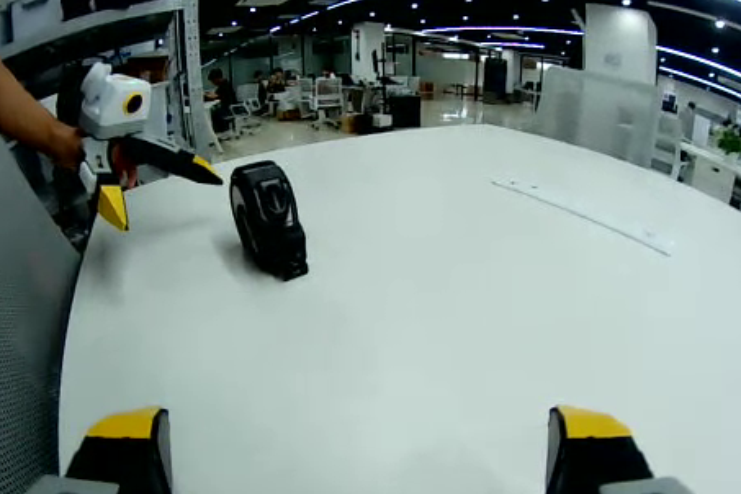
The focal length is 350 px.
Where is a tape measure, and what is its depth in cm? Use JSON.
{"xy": [269, 218], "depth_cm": 27.8}
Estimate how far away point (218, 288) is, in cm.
27.7
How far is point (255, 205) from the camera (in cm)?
27.7
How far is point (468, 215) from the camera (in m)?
0.404
